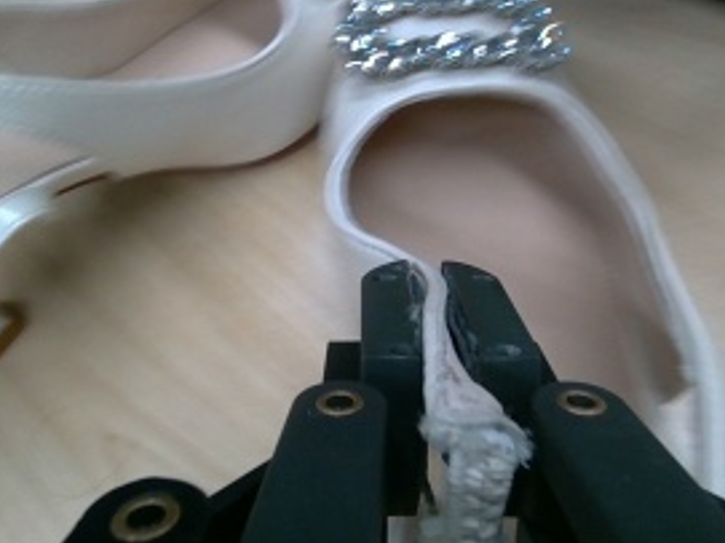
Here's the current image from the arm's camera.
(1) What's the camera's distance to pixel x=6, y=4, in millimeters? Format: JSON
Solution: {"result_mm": 172}
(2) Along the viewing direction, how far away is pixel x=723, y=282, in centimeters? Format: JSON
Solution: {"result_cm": 15.6}
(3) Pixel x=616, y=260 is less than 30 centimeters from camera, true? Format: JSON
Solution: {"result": true}
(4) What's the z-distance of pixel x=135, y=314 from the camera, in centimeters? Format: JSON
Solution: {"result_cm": 19.2}
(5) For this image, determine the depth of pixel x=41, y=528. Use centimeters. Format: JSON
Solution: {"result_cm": 17.0}
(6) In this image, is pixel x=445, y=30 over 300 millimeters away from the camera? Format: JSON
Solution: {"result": false}
